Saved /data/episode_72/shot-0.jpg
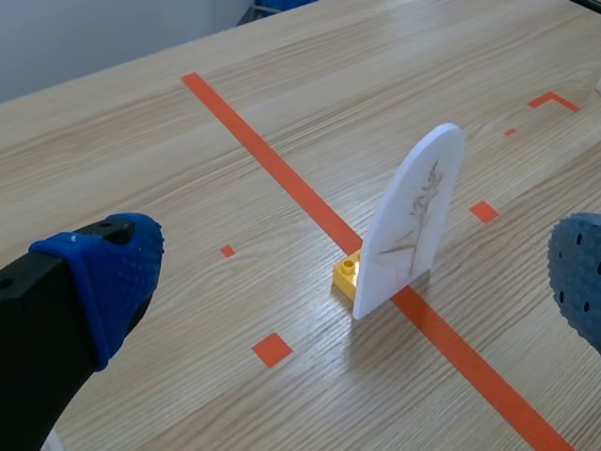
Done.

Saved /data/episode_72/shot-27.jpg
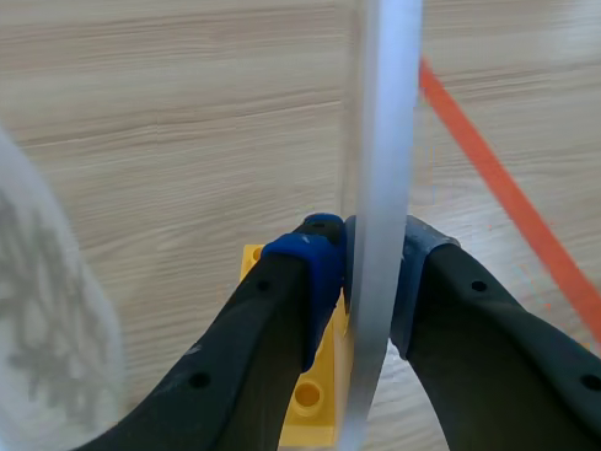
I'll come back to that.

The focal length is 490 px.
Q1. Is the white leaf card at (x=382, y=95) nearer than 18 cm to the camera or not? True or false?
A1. true

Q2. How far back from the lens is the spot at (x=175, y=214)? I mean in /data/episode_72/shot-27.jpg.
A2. 27 cm

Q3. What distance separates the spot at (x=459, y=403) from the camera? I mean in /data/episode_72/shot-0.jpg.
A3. 31 cm

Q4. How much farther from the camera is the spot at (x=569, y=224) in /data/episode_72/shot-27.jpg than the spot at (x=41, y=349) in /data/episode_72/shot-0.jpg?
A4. 21 cm

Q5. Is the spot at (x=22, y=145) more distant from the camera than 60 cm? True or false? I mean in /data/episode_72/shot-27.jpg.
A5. false

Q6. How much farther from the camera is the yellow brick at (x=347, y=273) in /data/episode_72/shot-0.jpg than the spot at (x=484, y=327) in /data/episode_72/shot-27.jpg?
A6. 24 cm

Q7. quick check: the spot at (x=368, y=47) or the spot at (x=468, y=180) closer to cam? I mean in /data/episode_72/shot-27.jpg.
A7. the spot at (x=368, y=47)

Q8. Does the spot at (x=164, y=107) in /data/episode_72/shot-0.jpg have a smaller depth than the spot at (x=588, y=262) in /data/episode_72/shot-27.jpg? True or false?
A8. false

